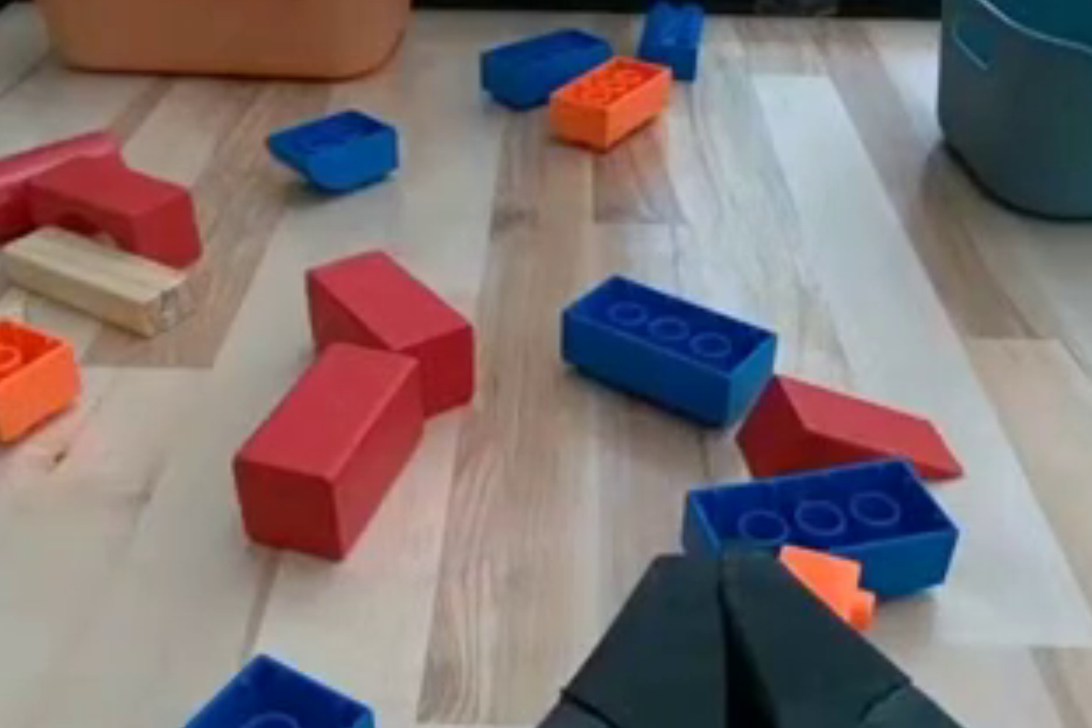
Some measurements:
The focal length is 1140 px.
Operator: With pixel columns counted from the left edge, is the centre column minus the red block at pixel (327, 453)'s column positive or negative?
Robot: Positive
Operator: If the camera moved only as far as the small orange studded block at pixel (607, 103) is away, would it still fall short of the red block at pixel (327, 453)?
Robot: No
Operator: If you removed whichever of the small orange studded block at pixel (607, 103) or the red block at pixel (327, 453) is further left in the image, which would remain?
Robot: The small orange studded block
